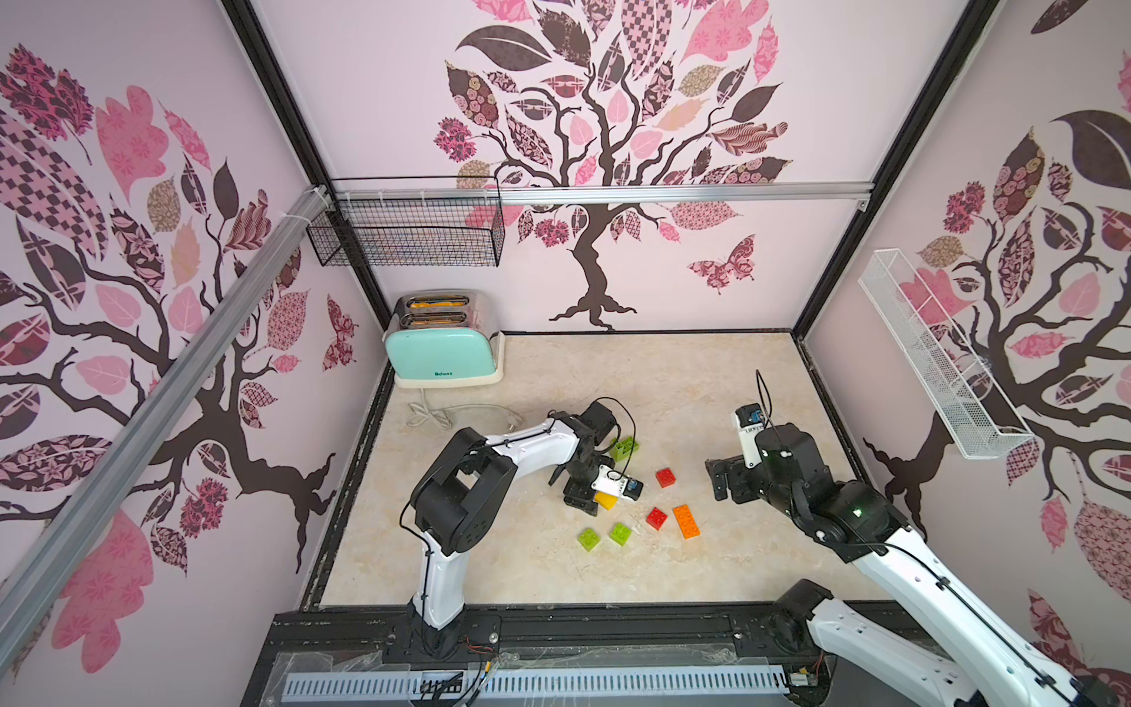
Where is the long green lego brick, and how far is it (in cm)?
(622, 451), 95.6 cm
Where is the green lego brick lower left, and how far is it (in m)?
(589, 539), 0.853 m
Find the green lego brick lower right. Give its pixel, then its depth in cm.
(619, 534), 85.6 cm
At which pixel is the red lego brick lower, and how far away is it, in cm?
(657, 518), 87.2 cm
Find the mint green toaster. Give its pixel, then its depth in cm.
(432, 333), 100.6 cm
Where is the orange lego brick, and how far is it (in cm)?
(688, 527), 87.4 cm
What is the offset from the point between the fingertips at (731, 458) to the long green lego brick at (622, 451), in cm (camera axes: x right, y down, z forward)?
-17.2, 2.5, 19.8
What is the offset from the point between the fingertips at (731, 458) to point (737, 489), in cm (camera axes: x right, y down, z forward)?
-2.7, 2.9, -10.0
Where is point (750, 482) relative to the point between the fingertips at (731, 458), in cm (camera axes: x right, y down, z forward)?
-1.2, 1.5, -11.3
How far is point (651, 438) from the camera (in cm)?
102.1
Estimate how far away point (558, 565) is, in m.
0.837
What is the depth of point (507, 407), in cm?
107.2
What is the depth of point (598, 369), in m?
1.154
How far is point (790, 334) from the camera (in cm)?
124.0
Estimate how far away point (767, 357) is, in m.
1.187
